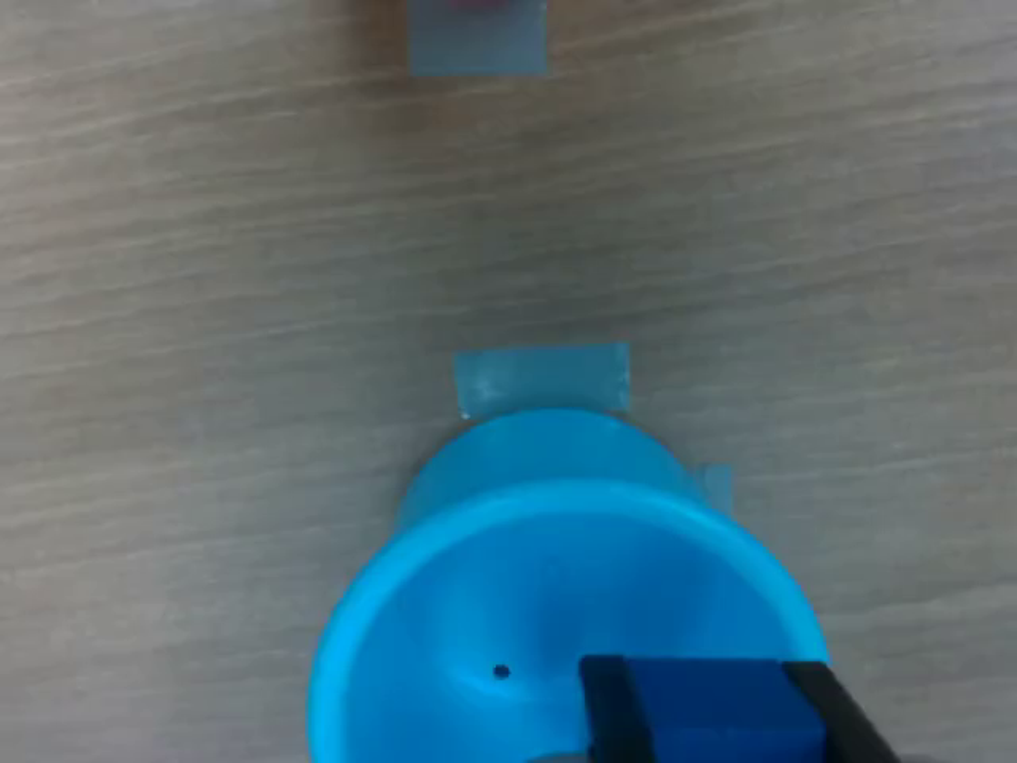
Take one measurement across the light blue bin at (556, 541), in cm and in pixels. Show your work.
Actual size ≈ 7.7 cm
Edges: (314, 666), (723, 516)
Size in pixels = √((723 − 314)² + (666 − 516)²) = 436 px
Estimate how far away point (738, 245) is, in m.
0.235
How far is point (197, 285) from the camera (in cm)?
23.6
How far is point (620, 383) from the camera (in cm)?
24.4
